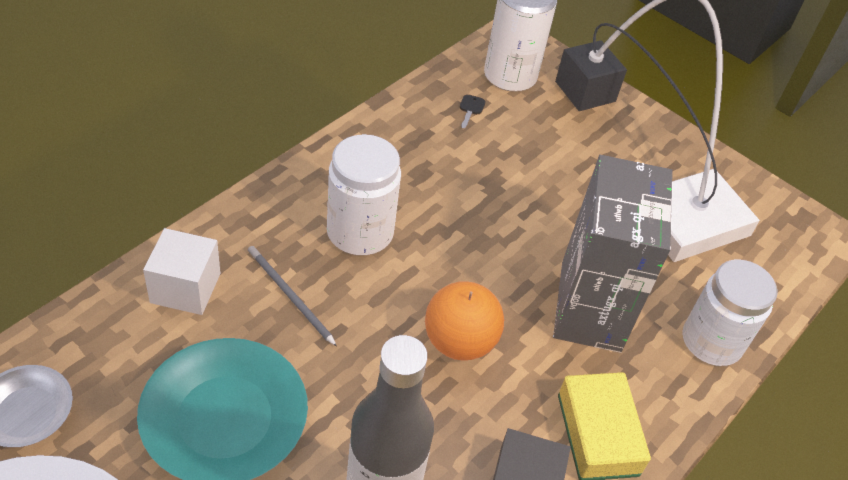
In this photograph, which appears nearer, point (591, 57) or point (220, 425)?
point (220, 425)

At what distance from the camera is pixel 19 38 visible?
2221 millimetres

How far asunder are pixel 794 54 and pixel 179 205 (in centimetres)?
161.3

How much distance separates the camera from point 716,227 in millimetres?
1000

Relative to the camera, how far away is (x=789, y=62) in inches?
97.03

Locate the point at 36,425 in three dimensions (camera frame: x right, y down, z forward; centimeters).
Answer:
(-32.7, 15.7, 80.8)

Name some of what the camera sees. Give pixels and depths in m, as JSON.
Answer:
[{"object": "key", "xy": [471, 107], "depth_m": 1.119}, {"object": "pen", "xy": [291, 295], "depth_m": 0.916}]

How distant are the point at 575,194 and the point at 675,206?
0.354 feet

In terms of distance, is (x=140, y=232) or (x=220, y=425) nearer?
(x=220, y=425)

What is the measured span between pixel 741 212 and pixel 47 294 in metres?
1.294

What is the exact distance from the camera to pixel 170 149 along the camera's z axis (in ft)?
6.713

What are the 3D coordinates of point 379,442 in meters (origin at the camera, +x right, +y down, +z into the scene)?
(-0.031, 0.141, 0.666)

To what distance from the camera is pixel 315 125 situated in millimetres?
2138

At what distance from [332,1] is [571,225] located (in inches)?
62.12

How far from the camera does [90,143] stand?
203.3 cm

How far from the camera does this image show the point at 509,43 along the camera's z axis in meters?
1.094

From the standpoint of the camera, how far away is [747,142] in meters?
2.251

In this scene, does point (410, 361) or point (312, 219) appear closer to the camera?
point (410, 361)
